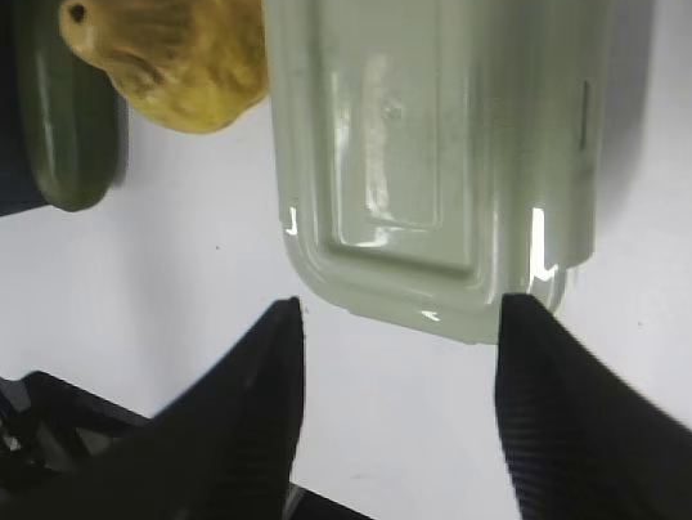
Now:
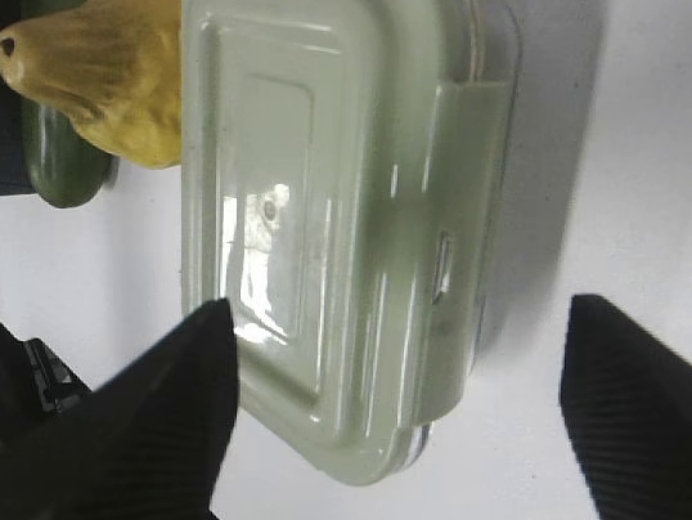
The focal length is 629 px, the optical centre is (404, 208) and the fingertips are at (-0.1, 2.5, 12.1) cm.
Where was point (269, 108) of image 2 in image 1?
[387, 12]
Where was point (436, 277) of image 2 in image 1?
[581, 124]
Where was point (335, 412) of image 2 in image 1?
[490, 277]
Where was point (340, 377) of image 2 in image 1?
[493, 243]
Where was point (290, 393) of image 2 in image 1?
[435, 275]
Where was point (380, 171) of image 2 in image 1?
[523, 37]
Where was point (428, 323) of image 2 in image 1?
[578, 169]
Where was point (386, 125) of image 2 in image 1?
out of view
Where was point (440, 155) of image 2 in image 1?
[580, 8]
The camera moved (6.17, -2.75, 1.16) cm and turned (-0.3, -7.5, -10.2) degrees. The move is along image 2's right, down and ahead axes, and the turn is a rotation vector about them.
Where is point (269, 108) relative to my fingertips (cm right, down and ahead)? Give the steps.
Same point in image 1: (387, 12)
Lens distortion: small
Without the rotation = (387, 12) rotated by (0.3, 7.5, 10.2) degrees = (505, 14)
Disparity in x = 505 - 269 = 236 px
Pixels from centre = 505 - 404 = 101 px
Depth = (focal length × move right - pixels from centre × move ahead) / disparity = (629 × 6.17 - 101 × 1.16) / 236 = (3880.93 - 117.16) / 236 = 3763.77 / 236 = 15.9 cm
Right of the camera = (x - centre x) × depth / focal length = (269 - 404) × 15.9 / 629 = -3.4 cm
Down from the camera = (y - centre y) × depth / focal length = (108 - 208) × 15.9 / 629 = -2.5 cm
Offset = (right, down, depth) - fingertips = (-3.4, -2.5, 15.9) - (-0.1, 2.5, 12.1) = (-3.3, -5.0, 3.8) cm
Between the fingers? no
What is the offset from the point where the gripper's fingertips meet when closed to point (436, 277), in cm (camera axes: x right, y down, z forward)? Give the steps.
Same point in image 1: (581, 124)
Lens distortion: small
Without the rotation = (581, 124) rotated by (0.3, 7.5, 10.2) degrees = (687, 158)
Disparity in x = 687 - 436 = 251 px
Pixels from centre = 687 - 404 = 283 px
Depth = (focal length × move right - pixels from centre × move ahead) / disparity = (629 × 6.17 - 283 × 1.16) / 251 = (3880.93 - 328.28) / 251 = 3552.65 / 251 = 14.2 cm
Right of the camera = (x - centre x) × depth / focal length = (436 - 404) × 14.2 / 629 = 0.7 cm
Down from the camera = (y - centre y) × depth / focal length = (277 - 208) × 14.2 / 629 = 1.6 cm
Offset = (right, down, depth) - fingertips = (0.7, 1.6, 14.2) - (-0.1, 2.5, 12.1) = (0.8, -0.9, 2.1) cm
Between the fingers? no
